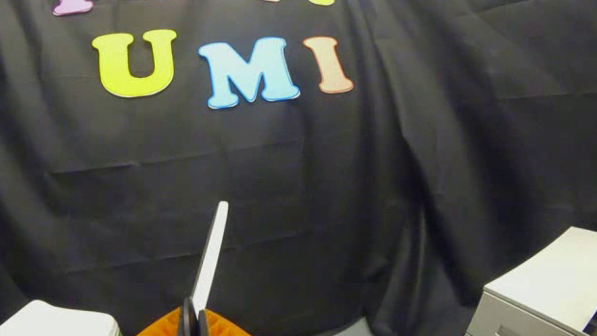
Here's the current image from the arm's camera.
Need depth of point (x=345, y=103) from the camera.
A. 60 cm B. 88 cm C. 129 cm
C.

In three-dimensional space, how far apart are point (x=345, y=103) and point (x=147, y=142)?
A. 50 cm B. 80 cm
B.

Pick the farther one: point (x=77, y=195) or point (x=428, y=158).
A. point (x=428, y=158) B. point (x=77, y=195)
A.

